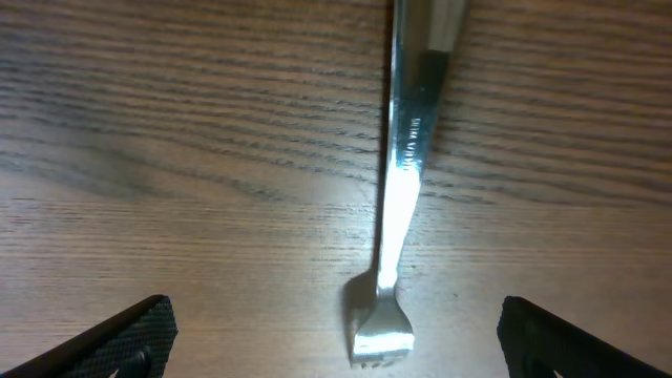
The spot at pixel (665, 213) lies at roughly 136 mm from the camera.
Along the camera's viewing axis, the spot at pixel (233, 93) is 94 mm out.
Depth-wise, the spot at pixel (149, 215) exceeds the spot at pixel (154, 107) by 21 mm.
